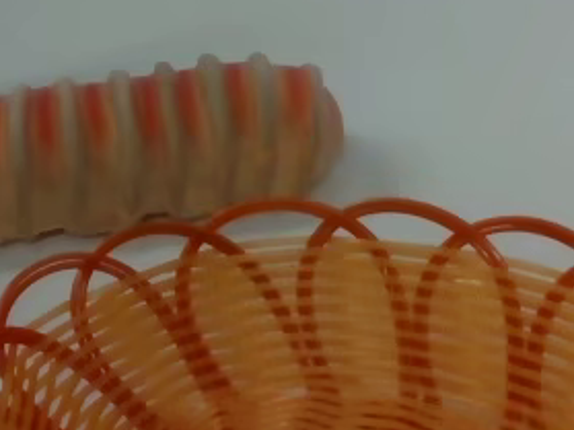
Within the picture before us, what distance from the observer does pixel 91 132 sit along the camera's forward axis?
39.5cm

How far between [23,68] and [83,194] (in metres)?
0.146

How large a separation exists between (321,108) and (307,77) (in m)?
0.014

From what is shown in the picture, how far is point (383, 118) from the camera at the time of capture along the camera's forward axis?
1.535 feet

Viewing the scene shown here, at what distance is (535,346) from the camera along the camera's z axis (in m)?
0.329

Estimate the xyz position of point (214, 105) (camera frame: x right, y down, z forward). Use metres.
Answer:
(-0.023, -0.035, 0.402)

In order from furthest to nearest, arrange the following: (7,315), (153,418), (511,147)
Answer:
(511,147), (7,315), (153,418)

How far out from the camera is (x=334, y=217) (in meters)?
0.378

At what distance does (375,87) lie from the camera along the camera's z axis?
1.607 feet

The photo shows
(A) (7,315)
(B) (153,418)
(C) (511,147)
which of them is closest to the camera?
(B) (153,418)

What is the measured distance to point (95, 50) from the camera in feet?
1.748

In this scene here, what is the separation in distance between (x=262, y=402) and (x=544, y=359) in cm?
7.2

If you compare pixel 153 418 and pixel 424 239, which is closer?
pixel 153 418

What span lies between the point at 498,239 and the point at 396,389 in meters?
0.086

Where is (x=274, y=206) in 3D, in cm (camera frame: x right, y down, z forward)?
(-0.4, -0.3, 39.0)

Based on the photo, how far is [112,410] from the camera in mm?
315

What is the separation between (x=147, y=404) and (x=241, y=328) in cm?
3.5

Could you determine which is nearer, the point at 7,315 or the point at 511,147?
the point at 7,315

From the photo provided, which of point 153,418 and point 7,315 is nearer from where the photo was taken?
point 153,418

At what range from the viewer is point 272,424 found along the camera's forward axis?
1.046 feet

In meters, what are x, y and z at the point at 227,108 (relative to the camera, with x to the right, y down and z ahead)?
(-0.019, -0.035, 0.401)

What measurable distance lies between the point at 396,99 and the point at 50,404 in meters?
0.219

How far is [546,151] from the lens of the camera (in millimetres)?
442
